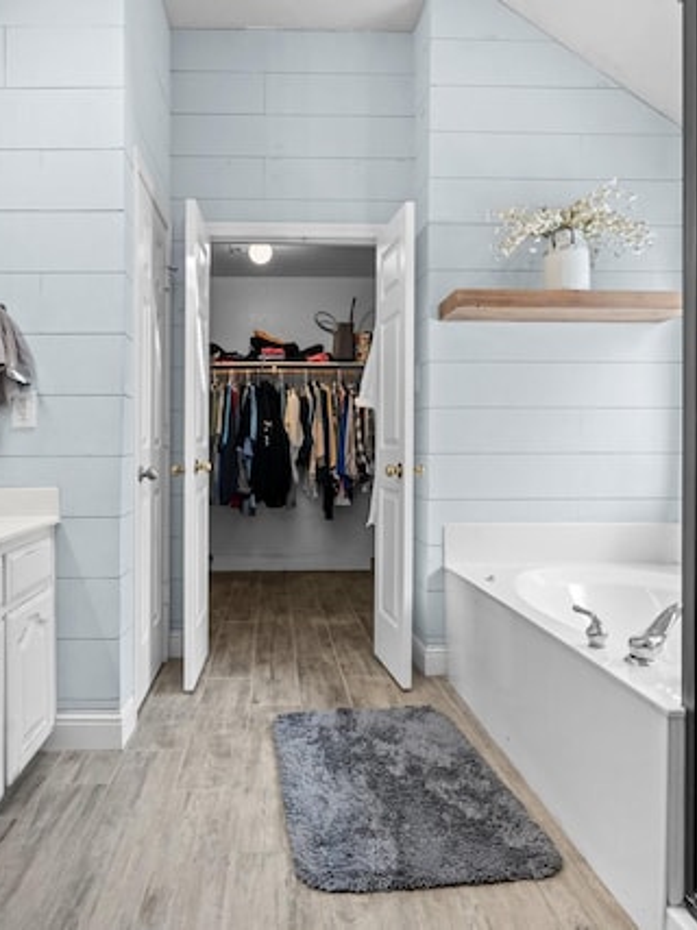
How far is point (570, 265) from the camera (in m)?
3.131
